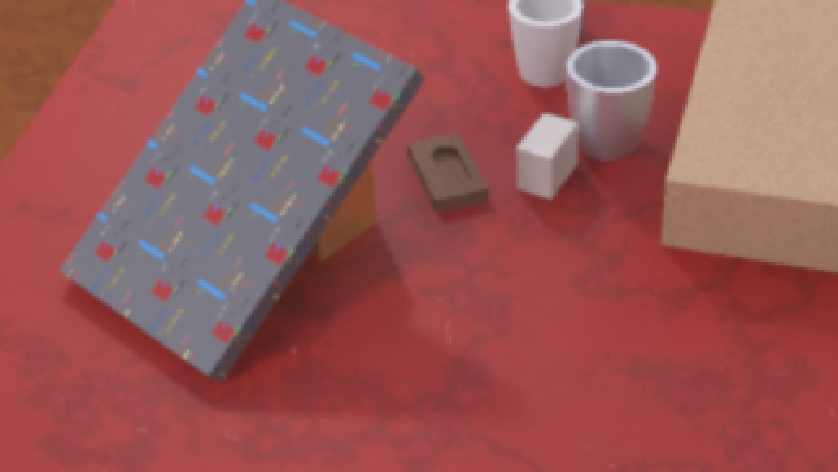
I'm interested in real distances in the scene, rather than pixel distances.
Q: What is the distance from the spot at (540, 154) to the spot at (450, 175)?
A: 7 cm.
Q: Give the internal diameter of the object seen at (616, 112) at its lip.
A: 5 cm.
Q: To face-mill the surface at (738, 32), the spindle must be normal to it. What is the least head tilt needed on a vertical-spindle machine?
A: 0°.
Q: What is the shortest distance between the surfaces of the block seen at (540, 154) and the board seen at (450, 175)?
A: 2 cm.
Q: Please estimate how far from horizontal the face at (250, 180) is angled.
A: 32°.
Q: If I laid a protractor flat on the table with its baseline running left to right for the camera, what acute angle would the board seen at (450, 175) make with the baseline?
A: 73°.
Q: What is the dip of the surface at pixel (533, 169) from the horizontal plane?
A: 90°.
